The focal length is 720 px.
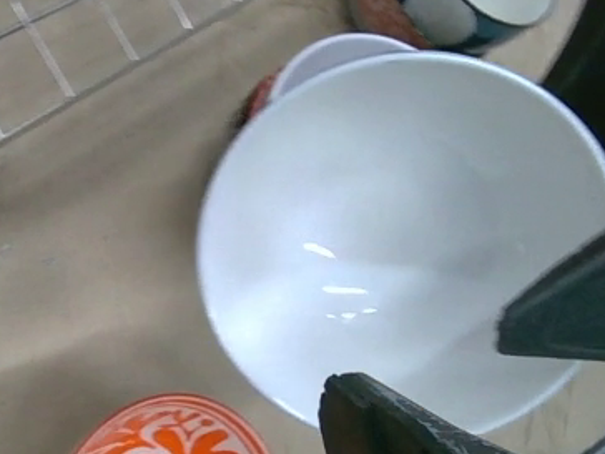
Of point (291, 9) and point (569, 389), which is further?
point (569, 389)

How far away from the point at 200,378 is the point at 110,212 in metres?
0.096

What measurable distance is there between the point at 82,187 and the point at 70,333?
71mm

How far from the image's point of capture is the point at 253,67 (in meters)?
0.431

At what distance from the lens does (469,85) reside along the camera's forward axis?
0.208 m

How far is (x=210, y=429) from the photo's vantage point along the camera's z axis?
300 millimetres

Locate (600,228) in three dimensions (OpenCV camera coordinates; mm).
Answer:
(80, 1, 218)

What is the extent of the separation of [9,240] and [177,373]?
10.7 cm

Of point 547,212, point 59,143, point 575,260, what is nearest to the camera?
point 575,260

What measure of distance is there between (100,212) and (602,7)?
219mm

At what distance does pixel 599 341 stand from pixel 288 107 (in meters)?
0.104

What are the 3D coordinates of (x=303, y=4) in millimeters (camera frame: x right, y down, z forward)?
(-2, -142, 473)

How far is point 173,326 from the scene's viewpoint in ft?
1.157

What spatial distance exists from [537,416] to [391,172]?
388mm

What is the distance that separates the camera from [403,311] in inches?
9.56

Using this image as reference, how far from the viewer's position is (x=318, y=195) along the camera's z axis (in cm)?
23.2

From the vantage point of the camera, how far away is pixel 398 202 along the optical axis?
237 mm

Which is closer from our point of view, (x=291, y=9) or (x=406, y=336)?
(x=406, y=336)

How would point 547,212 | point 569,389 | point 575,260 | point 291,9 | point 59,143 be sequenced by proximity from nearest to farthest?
1. point 575,260
2. point 547,212
3. point 59,143
4. point 291,9
5. point 569,389

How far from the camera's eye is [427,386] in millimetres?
234

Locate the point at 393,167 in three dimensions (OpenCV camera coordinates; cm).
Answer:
(2.6, -1.8, 23.1)

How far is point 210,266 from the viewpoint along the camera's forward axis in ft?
0.726

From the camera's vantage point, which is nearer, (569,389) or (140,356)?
(140,356)
